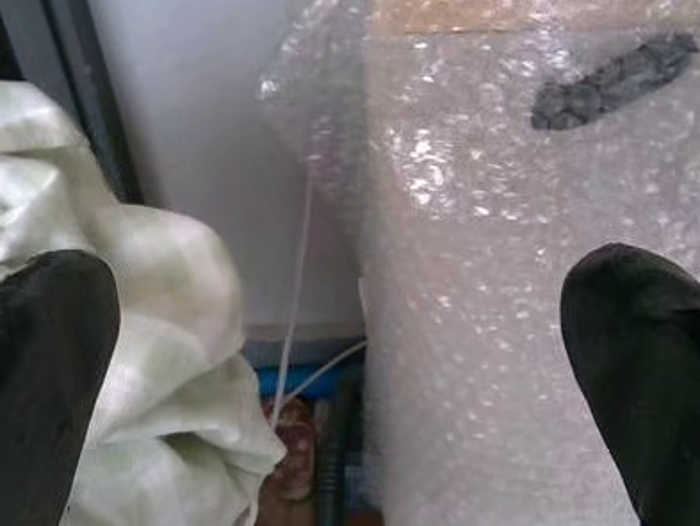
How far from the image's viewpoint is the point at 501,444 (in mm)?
331

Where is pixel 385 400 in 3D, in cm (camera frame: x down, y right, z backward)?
(6.6, 1.7, -35.3)

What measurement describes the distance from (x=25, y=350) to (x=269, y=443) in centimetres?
23.7

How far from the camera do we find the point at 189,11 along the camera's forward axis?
2.674 feet

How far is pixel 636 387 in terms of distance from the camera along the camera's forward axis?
86mm

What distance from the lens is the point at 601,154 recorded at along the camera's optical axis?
0.251m

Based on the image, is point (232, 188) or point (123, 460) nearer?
point (123, 460)

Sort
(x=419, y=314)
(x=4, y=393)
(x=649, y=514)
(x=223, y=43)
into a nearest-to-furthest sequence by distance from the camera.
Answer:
(x=4, y=393) < (x=649, y=514) < (x=419, y=314) < (x=223, y=43)

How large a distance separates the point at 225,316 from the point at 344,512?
72.8 centimetres

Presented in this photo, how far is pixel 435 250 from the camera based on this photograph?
28.6 cm

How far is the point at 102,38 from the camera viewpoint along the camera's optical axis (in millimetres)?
834

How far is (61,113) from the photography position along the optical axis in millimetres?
285

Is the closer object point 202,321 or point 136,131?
point 202,321

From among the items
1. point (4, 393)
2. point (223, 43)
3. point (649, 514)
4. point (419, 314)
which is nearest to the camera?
point (4, 393)

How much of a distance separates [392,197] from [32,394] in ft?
0.714

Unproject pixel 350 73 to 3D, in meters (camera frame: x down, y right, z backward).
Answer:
(-0.069, 0.000, -0.263)

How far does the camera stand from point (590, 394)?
0.101 metres

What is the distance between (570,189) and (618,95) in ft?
0.119

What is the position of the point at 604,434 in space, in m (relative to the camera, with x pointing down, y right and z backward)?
(0.022, 0.033, -0.097)

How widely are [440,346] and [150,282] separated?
127 millimetres

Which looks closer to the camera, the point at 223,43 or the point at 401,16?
the point at 401,16

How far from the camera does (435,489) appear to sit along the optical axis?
369 millimetres

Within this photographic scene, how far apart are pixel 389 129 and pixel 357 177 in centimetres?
3.1
